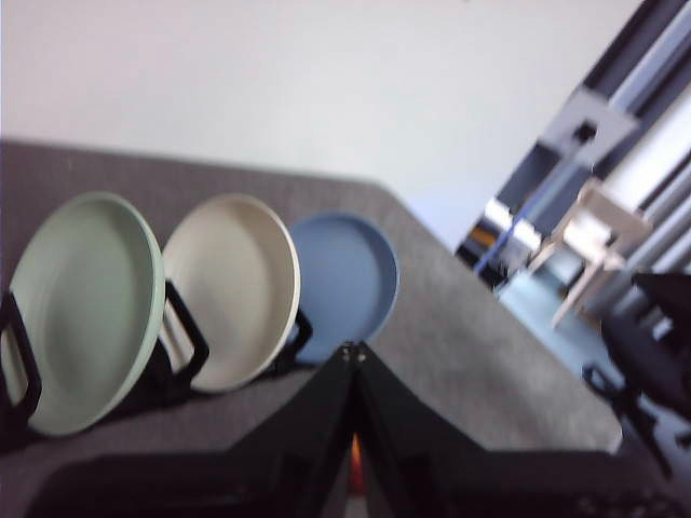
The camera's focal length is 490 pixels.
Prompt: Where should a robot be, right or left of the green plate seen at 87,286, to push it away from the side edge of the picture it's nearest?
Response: Left.

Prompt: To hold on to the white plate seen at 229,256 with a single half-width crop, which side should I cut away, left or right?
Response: Right.

